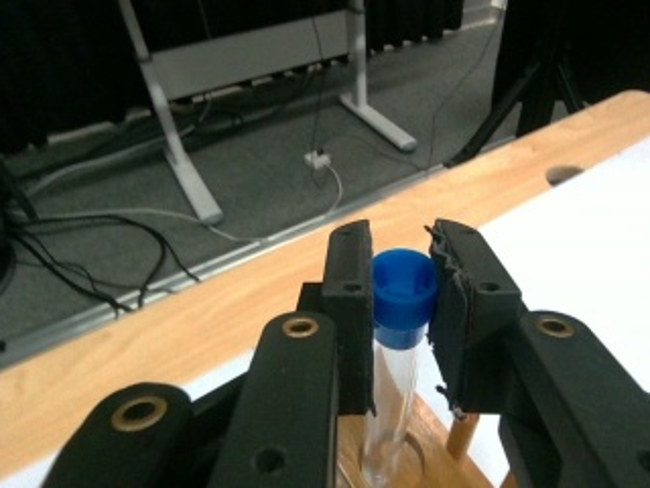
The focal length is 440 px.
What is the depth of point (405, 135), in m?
1.637
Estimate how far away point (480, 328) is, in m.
0.077
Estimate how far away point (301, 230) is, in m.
1.328
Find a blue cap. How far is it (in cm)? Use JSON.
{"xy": [403, 269], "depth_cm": 10.2}
